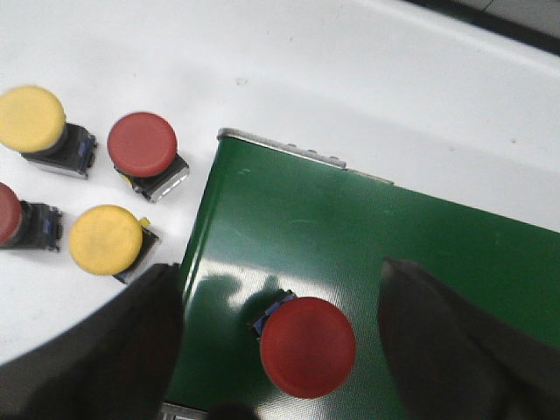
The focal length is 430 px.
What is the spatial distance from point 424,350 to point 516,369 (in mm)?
28

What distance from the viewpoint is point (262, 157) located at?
0.259 m

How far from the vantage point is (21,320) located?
0.944 feet

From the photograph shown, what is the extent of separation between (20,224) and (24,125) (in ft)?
0.182

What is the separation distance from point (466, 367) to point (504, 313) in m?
0.215

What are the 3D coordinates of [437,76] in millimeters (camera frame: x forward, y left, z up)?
(370, -134, 98)

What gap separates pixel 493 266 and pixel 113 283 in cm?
25.0

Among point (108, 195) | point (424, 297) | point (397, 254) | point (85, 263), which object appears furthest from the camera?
point (108, 195)

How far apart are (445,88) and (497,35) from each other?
7.7 centimetres

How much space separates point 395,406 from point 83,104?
29.2 cm

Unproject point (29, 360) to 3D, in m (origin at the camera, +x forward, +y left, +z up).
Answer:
(0.070, 0.041, -0.027)

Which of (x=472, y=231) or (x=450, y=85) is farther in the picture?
(x=450, y=85)

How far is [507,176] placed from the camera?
35.9 centimetres

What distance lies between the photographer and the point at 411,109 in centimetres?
36.0

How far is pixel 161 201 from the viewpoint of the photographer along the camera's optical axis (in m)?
0.314

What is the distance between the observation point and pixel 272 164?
0.851 feet

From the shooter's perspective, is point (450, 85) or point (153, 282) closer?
point (153, 282)

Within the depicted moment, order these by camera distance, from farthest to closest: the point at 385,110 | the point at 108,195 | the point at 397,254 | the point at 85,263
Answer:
the point at 385,110
the point at 108,195
the point at 397,254
the point at 85,263

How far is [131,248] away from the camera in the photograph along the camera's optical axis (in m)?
0.234

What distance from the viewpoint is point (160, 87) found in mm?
333

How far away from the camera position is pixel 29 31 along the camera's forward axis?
1.075 ft

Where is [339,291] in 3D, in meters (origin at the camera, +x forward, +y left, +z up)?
(0.251, -0.034, -0.059)

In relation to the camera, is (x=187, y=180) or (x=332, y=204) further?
(x=187, y=180)
